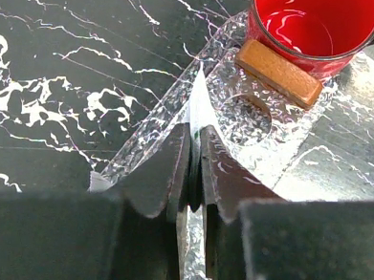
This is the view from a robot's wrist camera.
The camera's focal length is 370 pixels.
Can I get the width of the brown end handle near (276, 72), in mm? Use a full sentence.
The true width of the brown end handle near (276, 72) is 21 mm.
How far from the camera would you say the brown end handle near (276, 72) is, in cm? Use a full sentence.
The camera sees the brown end handle near (276, 72) at a depth of 24.2 cm.
